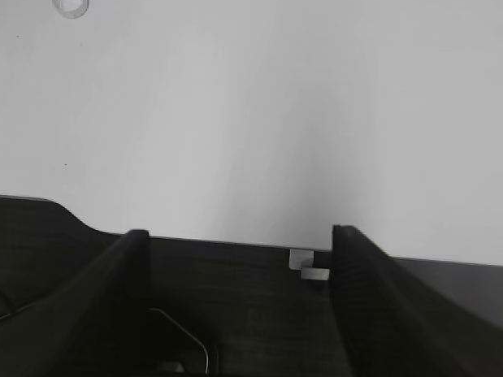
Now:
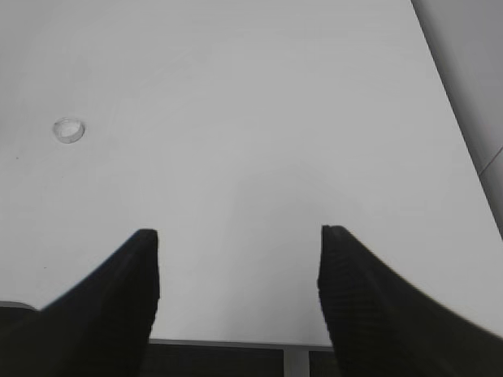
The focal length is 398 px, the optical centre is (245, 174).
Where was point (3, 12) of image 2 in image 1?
out of view
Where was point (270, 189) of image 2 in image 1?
[298, 85]
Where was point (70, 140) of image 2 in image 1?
[74, 16]
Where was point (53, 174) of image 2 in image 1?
[60, 57]
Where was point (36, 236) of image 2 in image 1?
[51, 128]
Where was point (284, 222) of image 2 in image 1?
[311, 124]
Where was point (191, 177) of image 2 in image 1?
[211, 67]
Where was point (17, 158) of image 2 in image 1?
[18, 36]
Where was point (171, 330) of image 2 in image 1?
[194, 229]
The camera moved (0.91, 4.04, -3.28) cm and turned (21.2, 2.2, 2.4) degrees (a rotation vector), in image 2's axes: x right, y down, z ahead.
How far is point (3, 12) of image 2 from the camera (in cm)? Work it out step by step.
Same point in image 1: out of view, so can't triangulate
Estimated depth ≈ 56.8 cm
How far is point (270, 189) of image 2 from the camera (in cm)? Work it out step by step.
Same point in image 1: (298, 85)
Lens distortion: small
Without the rotation = (298, 85) rotated by (-21.2, -2.2, -2.4) degrees = (281, 232)
Disparity in y = 232 - 189 = 43 px
Pixels from centre = 232 - 174 = 58 px
Depth = (focal length * move down - pixels from centre * move ahead) / disparity = (398 * 4.04 - 58 * (-3.28)) / 43 = (1607.92 - (-190.24)) / 43 = 1798.16 / 43 = 41.8 cm
